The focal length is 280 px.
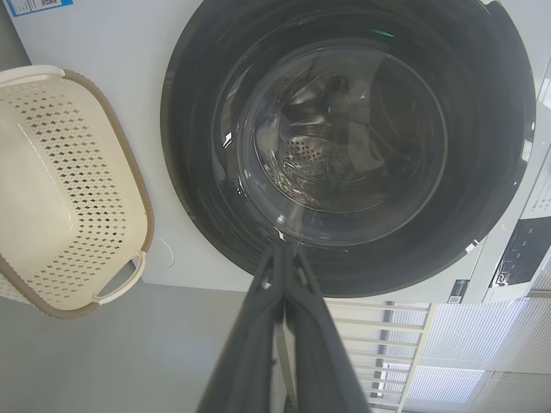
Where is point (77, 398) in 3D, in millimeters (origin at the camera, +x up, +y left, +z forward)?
(-324, 334, 476)

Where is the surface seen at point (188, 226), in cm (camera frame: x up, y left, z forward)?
(-3.7, 15.2, 50.3)

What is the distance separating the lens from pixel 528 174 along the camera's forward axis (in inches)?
13.04

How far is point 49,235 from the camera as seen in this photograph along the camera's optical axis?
0.455m

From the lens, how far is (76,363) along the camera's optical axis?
478mm

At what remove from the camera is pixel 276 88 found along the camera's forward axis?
14.20 inches

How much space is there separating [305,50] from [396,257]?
1.028ft

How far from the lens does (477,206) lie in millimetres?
338

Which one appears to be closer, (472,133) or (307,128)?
(472,133)

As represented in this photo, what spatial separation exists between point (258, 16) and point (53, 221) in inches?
17.49

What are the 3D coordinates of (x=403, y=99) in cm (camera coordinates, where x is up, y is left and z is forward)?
(13.2, -15.8, 33.3)

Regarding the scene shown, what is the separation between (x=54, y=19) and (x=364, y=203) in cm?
48.7

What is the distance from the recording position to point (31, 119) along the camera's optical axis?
1.292 ft

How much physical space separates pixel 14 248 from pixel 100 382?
29.7cm

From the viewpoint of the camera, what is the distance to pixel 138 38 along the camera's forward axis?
342mm

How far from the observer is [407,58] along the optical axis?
0.988 feet

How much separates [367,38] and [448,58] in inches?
3.52

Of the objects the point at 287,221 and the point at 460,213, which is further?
the point at 287,221

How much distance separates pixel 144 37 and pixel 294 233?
0.335m

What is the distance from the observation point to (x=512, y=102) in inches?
10.22

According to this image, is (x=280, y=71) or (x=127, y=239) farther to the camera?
(x=127, y=239)
